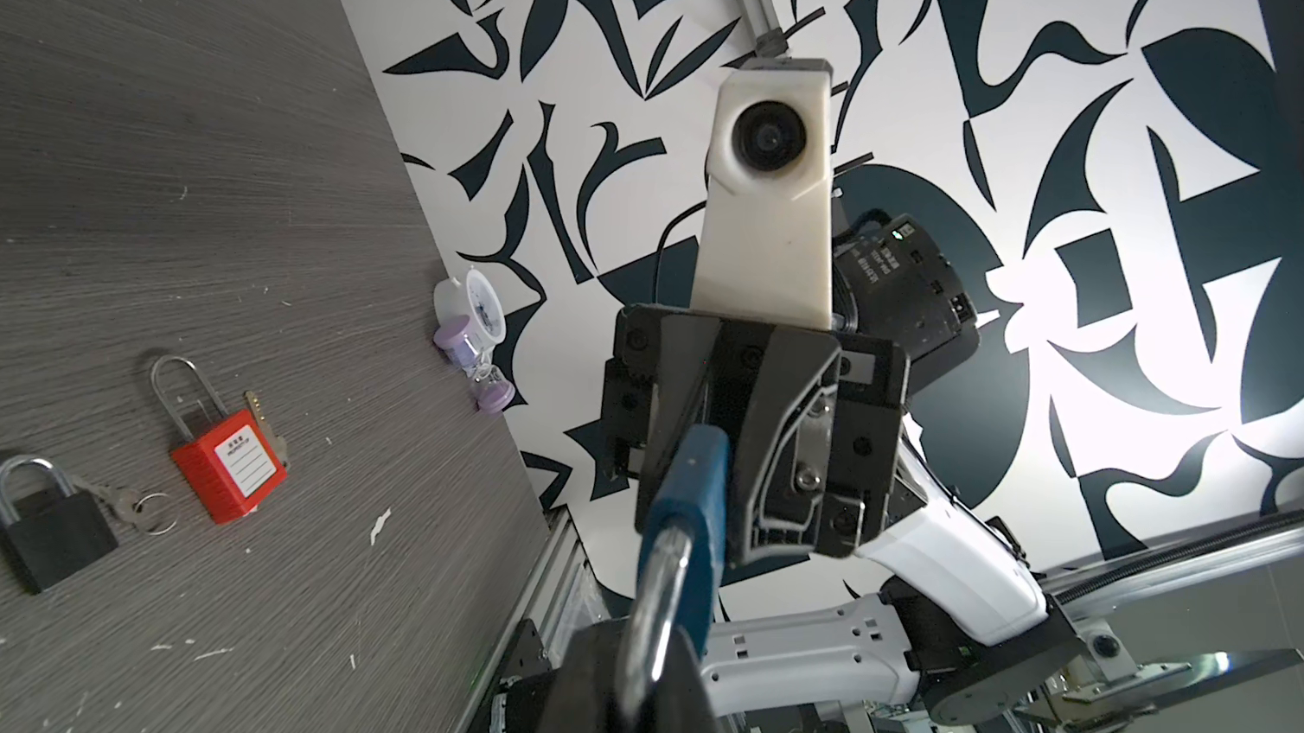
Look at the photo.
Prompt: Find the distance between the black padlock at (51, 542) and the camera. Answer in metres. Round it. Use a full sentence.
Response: The camera sees the black padlock at (51, 542) at a depth of 0.23 m.

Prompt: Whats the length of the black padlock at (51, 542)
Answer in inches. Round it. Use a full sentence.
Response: The overall length of the black padlock at (51, 542) works out to 2 in.

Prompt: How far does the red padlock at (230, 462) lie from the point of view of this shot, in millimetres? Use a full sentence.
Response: The red padlock at (230, 462) has a depth from the camera of 311 mm.

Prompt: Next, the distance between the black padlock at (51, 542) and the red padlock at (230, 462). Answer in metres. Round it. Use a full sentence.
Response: A string stretched from the black padlock at (51, 542) to the red padlock at (230, 462) would measure 0.08 m.

